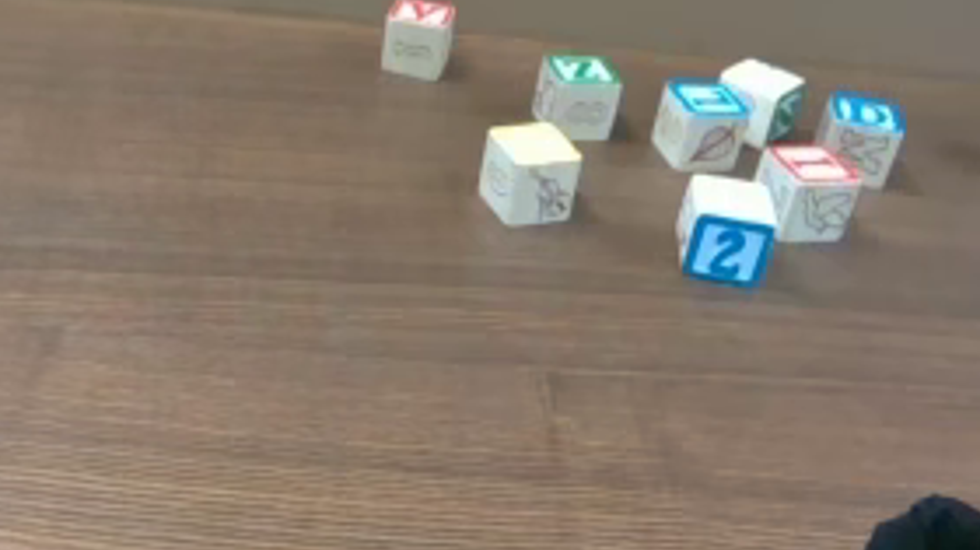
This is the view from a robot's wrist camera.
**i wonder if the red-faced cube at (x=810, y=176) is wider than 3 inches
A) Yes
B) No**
B

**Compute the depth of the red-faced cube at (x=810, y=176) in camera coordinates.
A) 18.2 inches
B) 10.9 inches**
A

